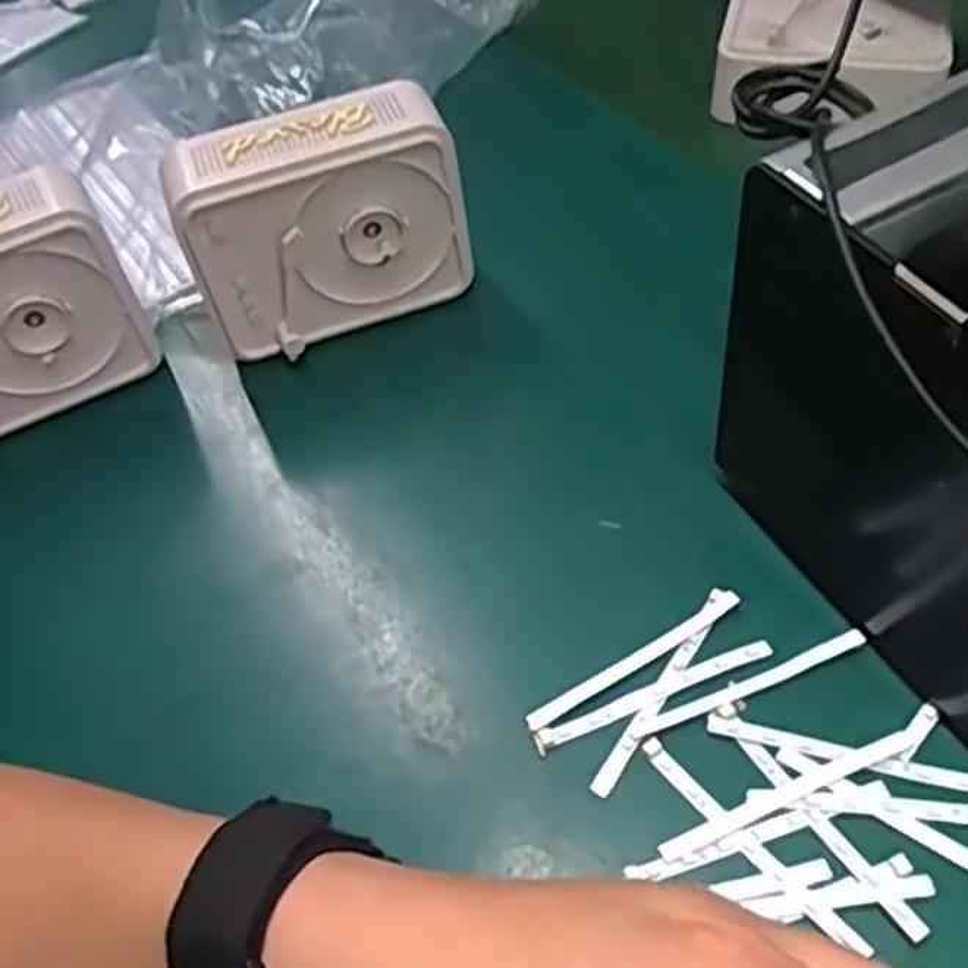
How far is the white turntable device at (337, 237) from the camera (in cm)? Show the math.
Edges: (185, 257), (460, 178)
True span ≈ 13.3 cm
Span in the image = √((460 − 185)² + (257 − 178)²) = 286 px
Focal length ≈ 1000 px
Depth = focal length × true span / span in the image = 1000 × 13.3 / 286 = 46.5 cm
